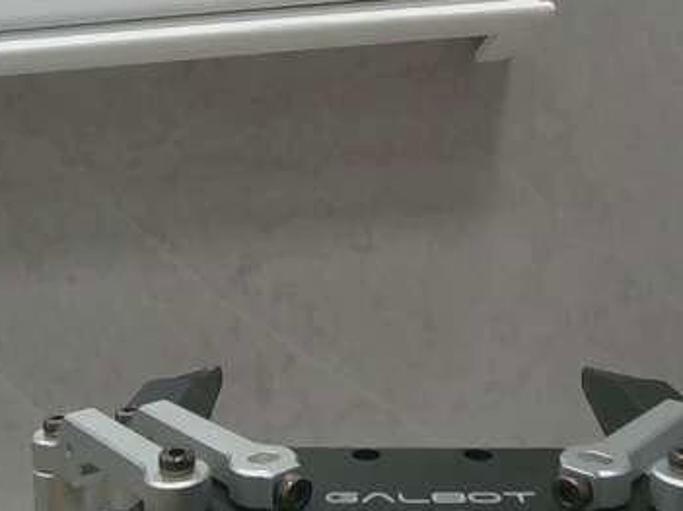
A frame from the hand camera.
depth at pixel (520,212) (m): 0.59
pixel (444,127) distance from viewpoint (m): 0.59
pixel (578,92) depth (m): 0.58
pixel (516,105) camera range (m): 0.59
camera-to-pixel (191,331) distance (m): 0.59
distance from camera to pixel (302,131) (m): 0.59
